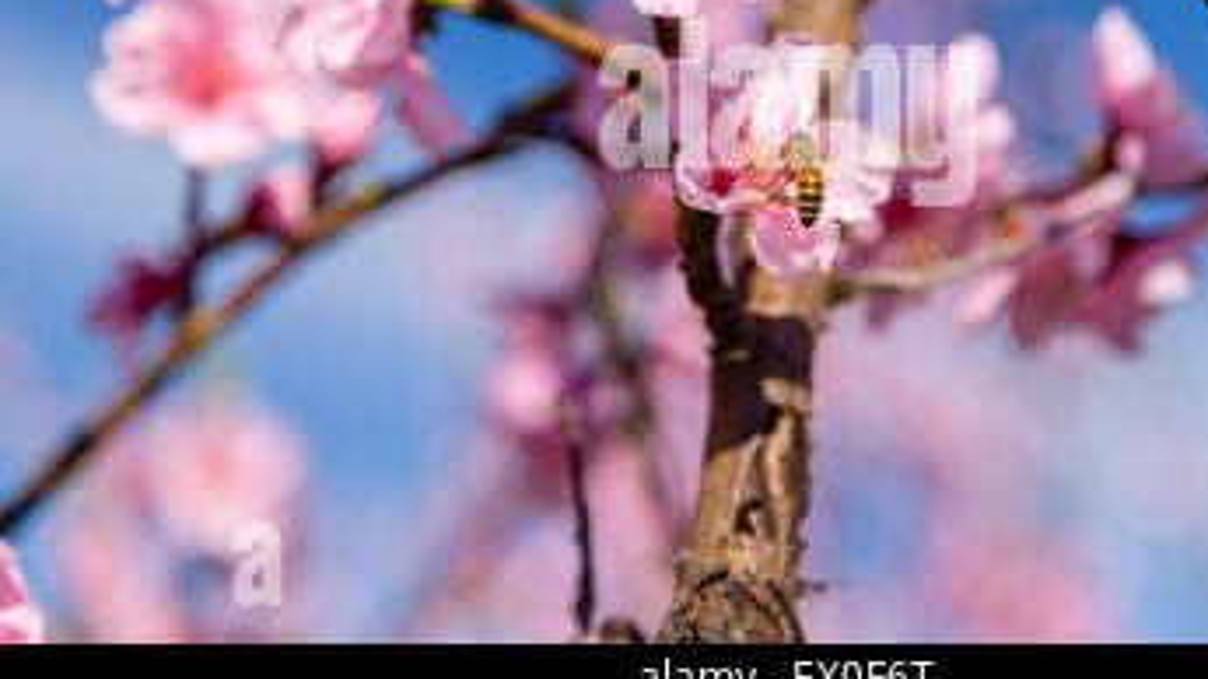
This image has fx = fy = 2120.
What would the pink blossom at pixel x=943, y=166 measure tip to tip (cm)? Looks like 5.1cm.
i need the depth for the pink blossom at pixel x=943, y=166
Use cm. 34.1cm from the camera.
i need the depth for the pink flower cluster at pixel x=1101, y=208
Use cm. It's about 33.9cm away.
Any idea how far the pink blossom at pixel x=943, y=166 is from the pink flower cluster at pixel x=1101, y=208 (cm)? About 2.6cm apart.
